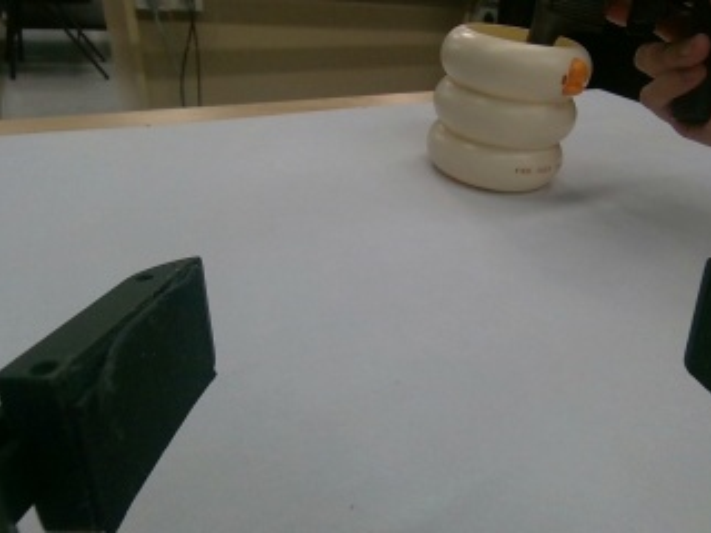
closer to camera (the point at column 36, row 29 vs the point at column 303, row 32) = point at column 303, row 32
depth of the point at column 572, row 507 (centimetres) = 15
camera depth of the point at column 123, row 141 (centimetres) = 36
camera depth of the point at column 443, row 431 (centimetres) = 17
d(the point at column 443, row 431, the point at column 303, row 32) (centimetres) = 159
the point at column 467, row 349-to-point at column 487, row 118 depth gap (centimetres) = 11
